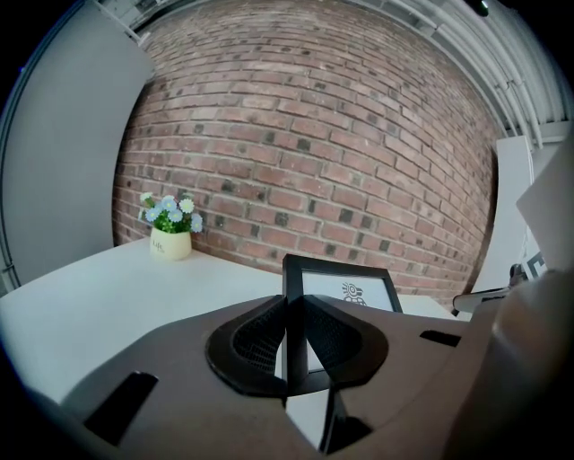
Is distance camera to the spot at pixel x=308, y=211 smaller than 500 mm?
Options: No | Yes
Yes
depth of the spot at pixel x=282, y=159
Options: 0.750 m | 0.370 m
0.370 m
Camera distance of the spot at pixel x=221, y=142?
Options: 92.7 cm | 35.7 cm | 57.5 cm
35.7 cm
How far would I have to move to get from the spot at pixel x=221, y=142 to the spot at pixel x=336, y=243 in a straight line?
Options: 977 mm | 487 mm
487 mm
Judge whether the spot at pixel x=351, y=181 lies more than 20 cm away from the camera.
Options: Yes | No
Yes
